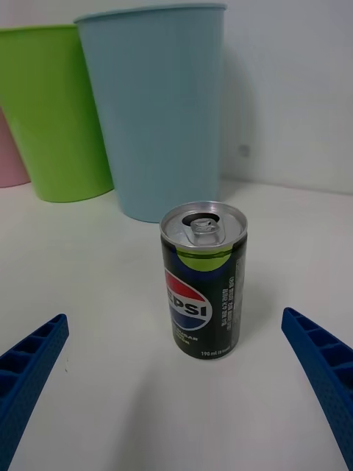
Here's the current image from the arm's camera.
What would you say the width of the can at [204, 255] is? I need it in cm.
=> around 4.8 centimeters
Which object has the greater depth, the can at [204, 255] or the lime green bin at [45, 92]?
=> the lime green bin
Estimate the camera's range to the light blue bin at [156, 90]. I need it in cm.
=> around 28.4 centimeters
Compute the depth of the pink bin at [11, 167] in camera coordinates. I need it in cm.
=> around 49.5 centimeters
